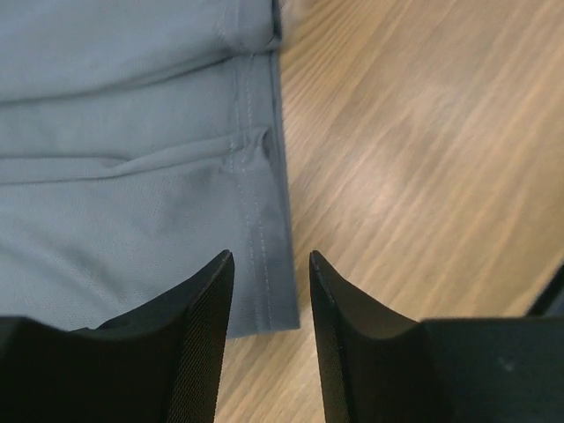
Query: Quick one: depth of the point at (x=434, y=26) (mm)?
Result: 173mm
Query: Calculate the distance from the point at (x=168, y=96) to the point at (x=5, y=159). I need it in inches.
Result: 3.5in
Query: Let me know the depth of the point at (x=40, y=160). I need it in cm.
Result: 17.5cm
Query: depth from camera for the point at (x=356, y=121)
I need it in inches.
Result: 6.9in
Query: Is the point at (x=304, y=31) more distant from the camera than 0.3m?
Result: no
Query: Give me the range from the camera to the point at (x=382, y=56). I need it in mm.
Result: 174mm
